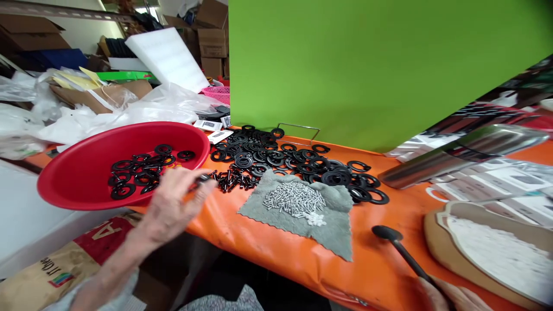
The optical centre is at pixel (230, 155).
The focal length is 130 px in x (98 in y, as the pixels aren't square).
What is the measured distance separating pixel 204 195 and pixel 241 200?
0.674 ft

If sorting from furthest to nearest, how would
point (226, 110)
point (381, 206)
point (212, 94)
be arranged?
point (212, 94) → point (226, 110) → point (381, 206)

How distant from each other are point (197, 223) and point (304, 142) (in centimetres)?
52.5

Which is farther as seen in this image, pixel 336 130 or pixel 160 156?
pixel 336 130

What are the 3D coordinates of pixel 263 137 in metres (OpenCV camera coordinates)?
(0.133, -0.097, 0.540)

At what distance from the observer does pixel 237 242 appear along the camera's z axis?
28.2 cm

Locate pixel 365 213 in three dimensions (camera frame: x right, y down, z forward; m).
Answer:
(0.326, 0.184, 0.325)

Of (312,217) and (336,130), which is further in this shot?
(336,130)

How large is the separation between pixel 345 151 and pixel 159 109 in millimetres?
743

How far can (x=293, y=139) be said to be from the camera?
0.55 meters

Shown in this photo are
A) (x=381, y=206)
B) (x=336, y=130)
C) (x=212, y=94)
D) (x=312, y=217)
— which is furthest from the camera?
(x=212, y=94)

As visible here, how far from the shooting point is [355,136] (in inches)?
19.19

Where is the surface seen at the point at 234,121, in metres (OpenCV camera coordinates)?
(0.019, -0.200, 0.597)

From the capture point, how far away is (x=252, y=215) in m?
0.32

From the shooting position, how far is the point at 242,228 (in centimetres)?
30.1

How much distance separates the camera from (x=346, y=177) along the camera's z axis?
371 mm

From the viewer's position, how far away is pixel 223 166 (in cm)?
44.6

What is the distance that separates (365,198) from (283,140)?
329 mm

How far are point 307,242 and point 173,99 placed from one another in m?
0.70

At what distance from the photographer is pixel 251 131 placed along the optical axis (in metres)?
0.55

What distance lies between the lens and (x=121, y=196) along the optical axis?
1.185 ft

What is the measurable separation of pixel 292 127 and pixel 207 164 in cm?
37.4
